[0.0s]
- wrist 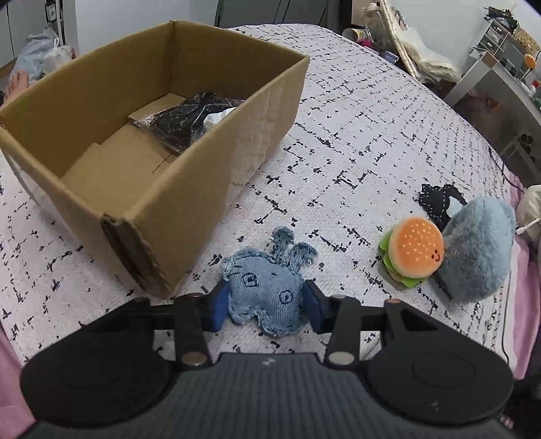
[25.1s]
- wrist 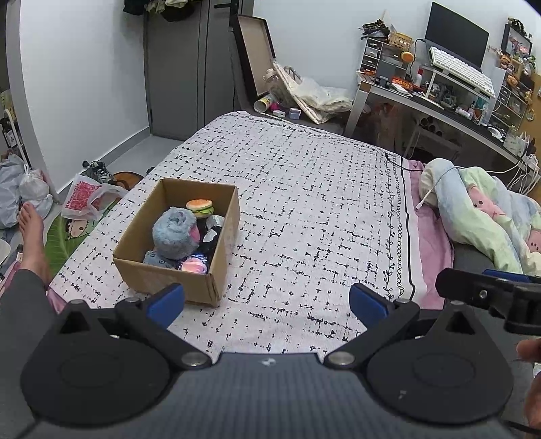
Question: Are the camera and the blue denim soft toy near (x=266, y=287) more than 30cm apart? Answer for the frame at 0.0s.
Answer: No

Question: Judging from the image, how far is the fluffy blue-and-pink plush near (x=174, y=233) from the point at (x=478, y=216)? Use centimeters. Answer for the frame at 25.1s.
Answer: About 62.4cm

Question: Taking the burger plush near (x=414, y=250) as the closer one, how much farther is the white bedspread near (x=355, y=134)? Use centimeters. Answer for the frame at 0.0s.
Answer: About 11.2cm

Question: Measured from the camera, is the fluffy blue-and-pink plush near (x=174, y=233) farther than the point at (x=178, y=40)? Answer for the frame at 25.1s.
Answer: No

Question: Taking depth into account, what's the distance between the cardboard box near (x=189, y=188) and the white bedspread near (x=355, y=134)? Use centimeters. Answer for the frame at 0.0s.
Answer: About 24.1cm

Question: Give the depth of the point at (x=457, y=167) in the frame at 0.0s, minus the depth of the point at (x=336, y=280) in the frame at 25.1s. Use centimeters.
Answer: -11.1cm

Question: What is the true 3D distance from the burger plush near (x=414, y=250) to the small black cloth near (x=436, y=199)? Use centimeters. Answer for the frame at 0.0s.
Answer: About 9.3cm

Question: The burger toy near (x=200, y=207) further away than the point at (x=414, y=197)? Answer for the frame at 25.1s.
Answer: No

